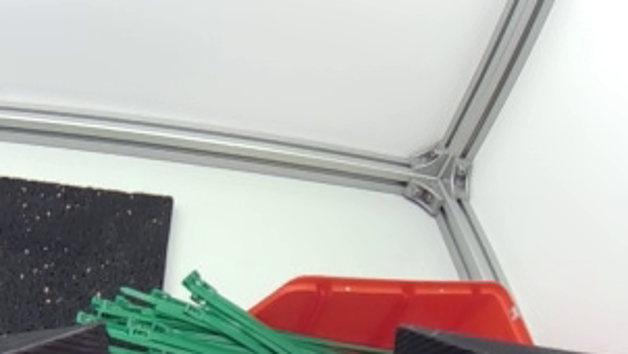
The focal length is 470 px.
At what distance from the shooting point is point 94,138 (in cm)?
54.8

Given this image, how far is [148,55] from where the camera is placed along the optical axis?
0.534 meters

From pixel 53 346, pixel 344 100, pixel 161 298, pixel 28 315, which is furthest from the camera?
pixel 344 100

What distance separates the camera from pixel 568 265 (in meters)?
0.438

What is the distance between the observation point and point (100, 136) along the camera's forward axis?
0.541 m

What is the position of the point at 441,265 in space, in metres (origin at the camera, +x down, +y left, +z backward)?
(0.109, -0.163, -0.577)

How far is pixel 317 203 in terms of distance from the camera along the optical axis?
0.599m

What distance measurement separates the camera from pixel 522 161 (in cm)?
53.8

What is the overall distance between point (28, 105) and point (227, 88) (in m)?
0.263

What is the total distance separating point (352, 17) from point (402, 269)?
0.304 meters

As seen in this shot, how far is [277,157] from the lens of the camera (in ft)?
1.979

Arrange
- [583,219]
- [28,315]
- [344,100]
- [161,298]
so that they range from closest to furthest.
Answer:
[161,298], [28,315], [583,219], [344,100]

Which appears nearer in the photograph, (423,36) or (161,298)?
(161,298)

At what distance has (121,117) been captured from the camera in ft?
1.836

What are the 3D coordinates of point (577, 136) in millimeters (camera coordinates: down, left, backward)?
(-48, -285, -453)

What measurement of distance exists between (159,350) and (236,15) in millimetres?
387

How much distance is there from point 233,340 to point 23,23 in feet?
1.467

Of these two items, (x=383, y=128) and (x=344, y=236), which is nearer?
(x=344, y=236)

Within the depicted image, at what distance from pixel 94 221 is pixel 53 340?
0.415 metres

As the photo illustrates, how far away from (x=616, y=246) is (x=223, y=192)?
0.440 metres

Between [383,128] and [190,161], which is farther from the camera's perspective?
[383,128]

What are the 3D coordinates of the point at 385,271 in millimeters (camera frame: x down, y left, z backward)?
(109, -85, -539)

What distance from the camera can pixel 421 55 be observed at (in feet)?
1.920
